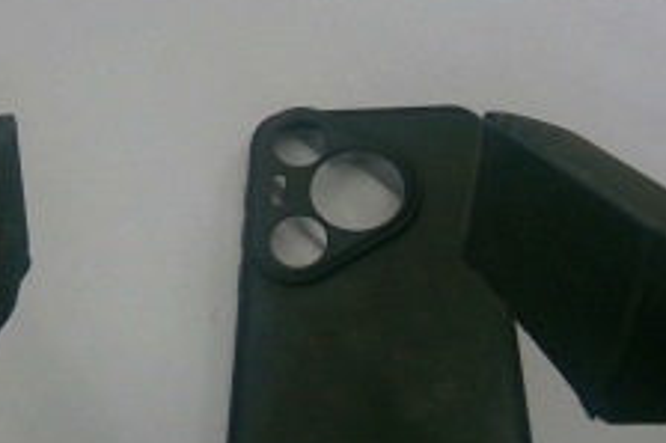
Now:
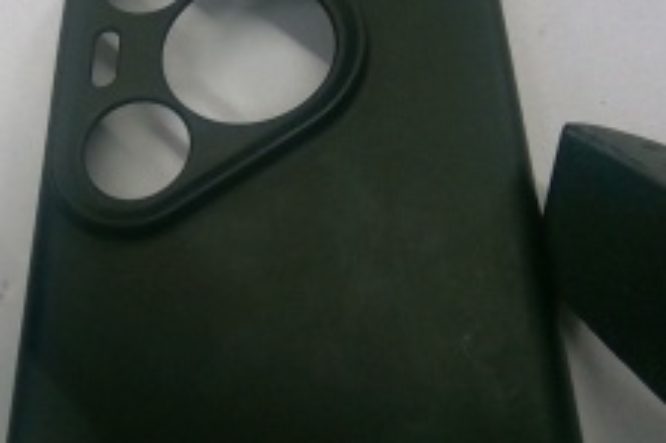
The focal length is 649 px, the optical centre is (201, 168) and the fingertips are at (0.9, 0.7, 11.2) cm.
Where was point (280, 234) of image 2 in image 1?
[376, 289]
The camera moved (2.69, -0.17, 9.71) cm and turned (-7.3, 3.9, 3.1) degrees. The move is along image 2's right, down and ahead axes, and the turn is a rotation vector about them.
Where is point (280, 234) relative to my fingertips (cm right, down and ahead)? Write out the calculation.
Same point in image 1: (376, 289)
Lens distortion: small
With the camera's turn undone = (376, 289) rotated by (7.3, -3.9, -3.1) degrees = (331, 196)
Shift in x = 331 - 280 = 51 px
Pixels from centre = 331 - 201 = 130 px
Depth = (focal length × move right - pixels from centre × move ahead) / shift = (649 × 2.69 - 130 × 9.71) / 51 = (1745.81 - 1262.3) / 51 = 483.51 / 51 = 9.5 cm
Right of the camera = (x - centre x) × depth / focal length = (280 - 201) × 9.5 / 649 = 1.2 cm
Down from the camera = (y - centre y) × depth / focal length = (234 - 168) × 9.5 / 649 = 1.0 cm
Offset = (right, down, depth) - fingertips = (1.2, 1.0, 9.5) - (0.9, 0.7, 11.2) = (0.3, 0.3, -1.7) cm
Between the fingers? yes
